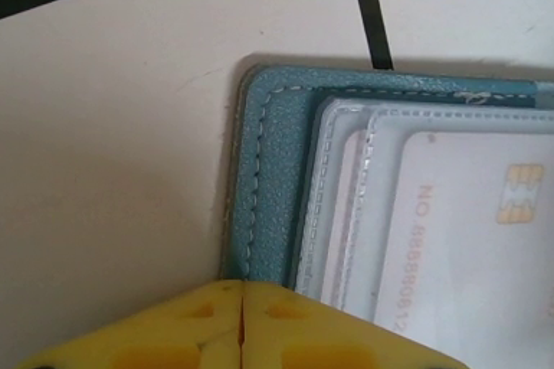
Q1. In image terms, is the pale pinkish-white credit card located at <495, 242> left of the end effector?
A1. No.

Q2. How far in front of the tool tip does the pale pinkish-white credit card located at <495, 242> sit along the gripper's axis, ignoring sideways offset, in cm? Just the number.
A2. 1.2

